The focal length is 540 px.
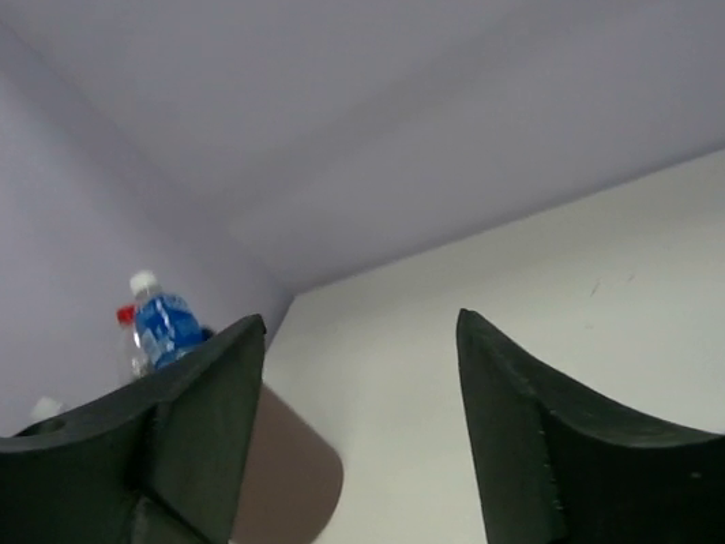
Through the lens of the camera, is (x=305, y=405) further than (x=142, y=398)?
Yes

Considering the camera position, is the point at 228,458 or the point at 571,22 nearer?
the point at 228,458

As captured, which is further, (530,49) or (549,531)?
(530,49)

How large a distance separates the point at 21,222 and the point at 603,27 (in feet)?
2.784

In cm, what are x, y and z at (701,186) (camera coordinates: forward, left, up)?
(63.1, -41.0, 10.4)

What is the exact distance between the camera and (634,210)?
2.217 feet

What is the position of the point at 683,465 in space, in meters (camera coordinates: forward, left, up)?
(0.043, -0.026, -0.016)

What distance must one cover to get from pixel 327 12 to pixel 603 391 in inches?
22.21

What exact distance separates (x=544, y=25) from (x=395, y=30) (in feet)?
0.607

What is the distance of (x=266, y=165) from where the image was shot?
931mm

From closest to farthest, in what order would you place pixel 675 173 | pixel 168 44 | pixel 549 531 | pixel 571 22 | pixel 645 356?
pixel 549 531, pixel 645 356, pixel 571 22, pixel 675 173, pixel 168 44

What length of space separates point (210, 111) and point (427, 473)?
64.8 cm

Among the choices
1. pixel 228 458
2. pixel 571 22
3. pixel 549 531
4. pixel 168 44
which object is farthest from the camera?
pixel 168 44

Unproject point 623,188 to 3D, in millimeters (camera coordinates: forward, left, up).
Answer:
(719, -357, 113)

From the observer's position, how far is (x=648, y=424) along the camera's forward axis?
73mm

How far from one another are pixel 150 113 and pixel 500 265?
0.641m

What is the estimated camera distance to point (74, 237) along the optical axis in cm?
87.4

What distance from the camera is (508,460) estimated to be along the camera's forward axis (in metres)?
0.094

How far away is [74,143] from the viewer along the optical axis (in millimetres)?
911

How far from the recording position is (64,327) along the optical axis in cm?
83.0

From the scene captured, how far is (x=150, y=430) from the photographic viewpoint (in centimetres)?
8.0

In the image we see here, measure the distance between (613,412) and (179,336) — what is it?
1.865 feet

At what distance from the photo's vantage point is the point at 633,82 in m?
0.636
